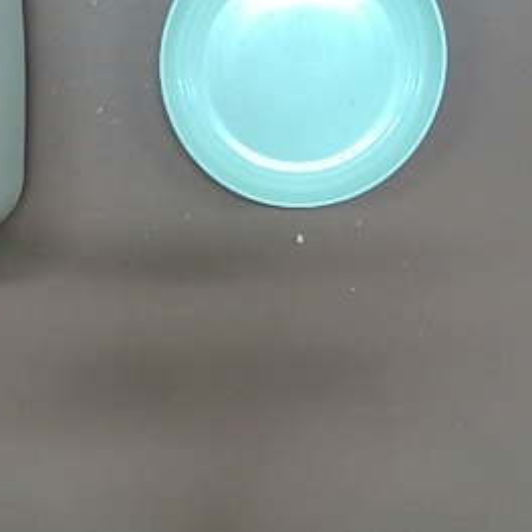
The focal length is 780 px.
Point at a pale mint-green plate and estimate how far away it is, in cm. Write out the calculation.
Location: (303, 69)
Edges: (162, 61), (446, 61)
Apparent size = 446 - 162 = 284 px
Physical size ≈ 19.8 cm
Distance = focal length × physical size / apparent size = 780 × 19.8 / 284 = 54.4 cm
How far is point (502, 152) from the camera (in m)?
0.58
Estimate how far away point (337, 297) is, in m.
0.61
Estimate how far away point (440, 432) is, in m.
0.64
